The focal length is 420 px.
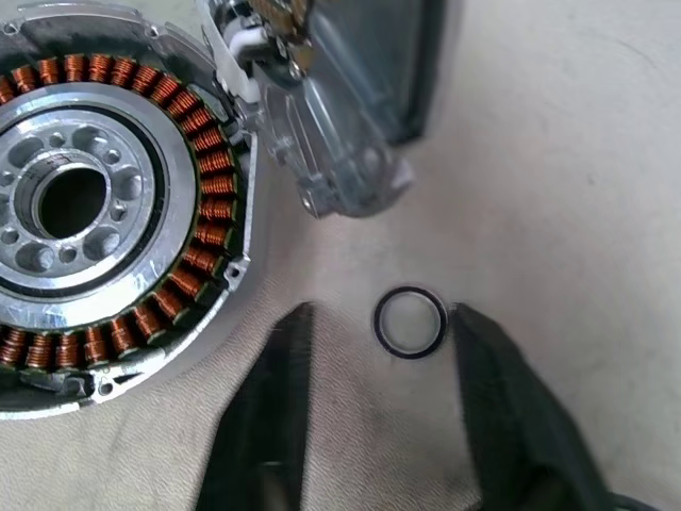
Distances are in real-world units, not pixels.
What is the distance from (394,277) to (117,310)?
0.066 metres

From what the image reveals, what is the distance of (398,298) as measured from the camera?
0.110 m

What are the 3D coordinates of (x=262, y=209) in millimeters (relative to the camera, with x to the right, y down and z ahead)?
(-17, -10, 97)

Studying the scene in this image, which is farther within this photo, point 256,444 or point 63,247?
point 63,247

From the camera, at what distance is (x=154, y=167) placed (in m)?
0.097

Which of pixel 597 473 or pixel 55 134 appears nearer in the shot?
pixel 597 473

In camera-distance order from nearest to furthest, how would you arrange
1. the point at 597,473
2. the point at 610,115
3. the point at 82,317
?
the point at 597,473
the point at 82,317
the point at 610,115

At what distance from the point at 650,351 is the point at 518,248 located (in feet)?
0.128

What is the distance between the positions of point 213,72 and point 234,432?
0.251ft

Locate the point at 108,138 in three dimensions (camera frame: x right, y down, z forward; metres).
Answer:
(-0.054, -0.027, 0.100)

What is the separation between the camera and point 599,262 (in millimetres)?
109

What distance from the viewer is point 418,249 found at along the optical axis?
11.2cm

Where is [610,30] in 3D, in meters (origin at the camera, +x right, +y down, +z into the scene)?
(0.084, -0.068, 0.128)

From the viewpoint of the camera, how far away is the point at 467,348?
8.5 centimetres

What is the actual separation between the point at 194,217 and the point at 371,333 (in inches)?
2.03

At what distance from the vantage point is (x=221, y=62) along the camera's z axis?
0.273 ft

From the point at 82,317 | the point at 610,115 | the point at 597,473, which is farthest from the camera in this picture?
the point at 610,115

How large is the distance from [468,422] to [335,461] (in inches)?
1.36

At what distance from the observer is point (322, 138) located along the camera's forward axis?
0.064m

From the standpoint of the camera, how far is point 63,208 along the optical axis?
3.95 inches

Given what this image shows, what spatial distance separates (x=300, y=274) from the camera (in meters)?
0.112

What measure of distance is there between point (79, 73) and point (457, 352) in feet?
0.364

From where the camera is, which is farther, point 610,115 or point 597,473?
point 610,115
